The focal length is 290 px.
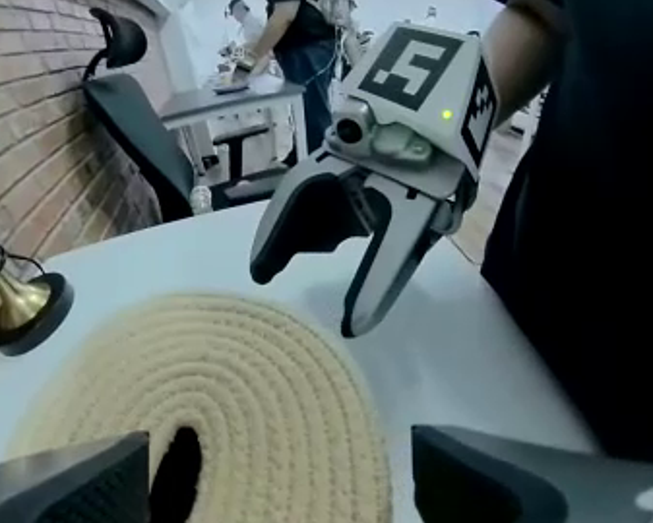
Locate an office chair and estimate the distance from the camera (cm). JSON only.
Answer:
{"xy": [138, 113], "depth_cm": 74.1}

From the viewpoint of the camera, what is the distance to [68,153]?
1.714 ft

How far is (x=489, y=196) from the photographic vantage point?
208.9 cm

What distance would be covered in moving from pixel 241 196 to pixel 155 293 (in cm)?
50.6

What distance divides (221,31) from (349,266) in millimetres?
3509

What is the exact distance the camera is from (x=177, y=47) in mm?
1900

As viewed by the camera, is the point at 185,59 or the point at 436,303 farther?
the point at 185,59

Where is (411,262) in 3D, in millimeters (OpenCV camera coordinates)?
(51, 0, 175)

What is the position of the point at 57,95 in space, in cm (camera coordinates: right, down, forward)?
(-62.7, -42.8, 48.7)

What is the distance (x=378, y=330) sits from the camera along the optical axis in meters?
0.27

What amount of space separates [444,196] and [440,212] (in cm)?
1.6

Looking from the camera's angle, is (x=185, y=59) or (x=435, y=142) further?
(x=185, y=59)

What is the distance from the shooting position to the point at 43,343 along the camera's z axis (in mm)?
239

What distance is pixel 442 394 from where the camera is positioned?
220mm

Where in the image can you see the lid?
[276,454]

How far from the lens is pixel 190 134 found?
2184 millimetres

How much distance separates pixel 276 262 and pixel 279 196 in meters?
0.05

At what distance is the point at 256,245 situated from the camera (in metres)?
0.21

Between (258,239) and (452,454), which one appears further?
(258,239)
